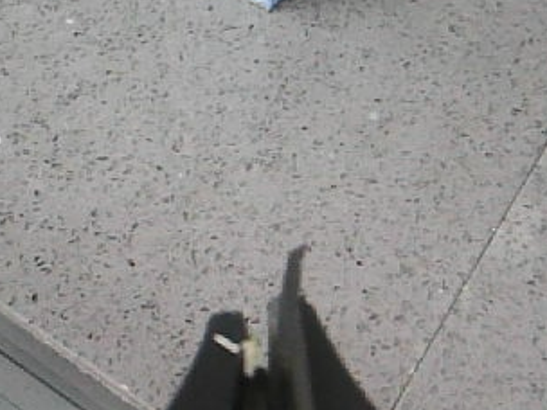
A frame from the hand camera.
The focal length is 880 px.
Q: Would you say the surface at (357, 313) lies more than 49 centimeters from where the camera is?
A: no
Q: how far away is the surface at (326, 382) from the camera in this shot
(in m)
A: approximately 0.094 meters
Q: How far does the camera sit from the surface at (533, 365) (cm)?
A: approximately 30.5 centimeters
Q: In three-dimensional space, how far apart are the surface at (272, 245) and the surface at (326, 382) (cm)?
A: approximately 22.8 centimeters
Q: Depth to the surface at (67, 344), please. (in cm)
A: approximately 30.3 centimeters
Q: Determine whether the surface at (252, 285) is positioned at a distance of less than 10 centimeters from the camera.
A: no
